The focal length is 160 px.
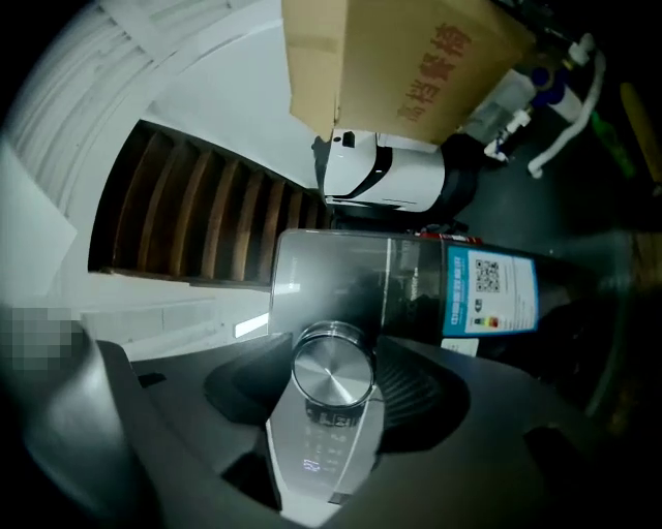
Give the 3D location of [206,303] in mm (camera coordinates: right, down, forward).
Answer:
(-1543, 507, 1587)

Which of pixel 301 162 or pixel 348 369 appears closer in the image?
pixel 348 369

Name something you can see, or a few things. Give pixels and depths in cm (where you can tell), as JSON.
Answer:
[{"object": "round silver dial", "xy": [333, 374], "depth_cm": 9.1}, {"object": "white appliance", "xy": [377, 177], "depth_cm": 86.5}, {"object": "blue label", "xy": [486, 294]}]

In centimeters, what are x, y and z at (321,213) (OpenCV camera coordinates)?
(-15.3, -69.2, 215.4)

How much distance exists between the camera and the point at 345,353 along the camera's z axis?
0.092m

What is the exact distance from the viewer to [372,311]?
111 millimetres

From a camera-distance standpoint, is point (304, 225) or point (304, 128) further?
point (304, 225)

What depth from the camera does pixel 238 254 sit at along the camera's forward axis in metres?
1.346

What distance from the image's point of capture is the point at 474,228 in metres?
0.775

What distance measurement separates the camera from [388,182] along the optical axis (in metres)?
0.871

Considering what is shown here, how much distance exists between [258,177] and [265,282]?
3.622ft

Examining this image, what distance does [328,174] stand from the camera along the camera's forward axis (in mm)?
935

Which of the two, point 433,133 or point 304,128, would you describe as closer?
point 433,133

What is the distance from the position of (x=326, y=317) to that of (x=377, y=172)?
3.221 feet

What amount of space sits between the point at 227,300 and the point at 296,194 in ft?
5.837

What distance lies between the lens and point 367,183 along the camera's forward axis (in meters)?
0.918

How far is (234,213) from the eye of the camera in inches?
51.91

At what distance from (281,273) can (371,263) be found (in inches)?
2.90
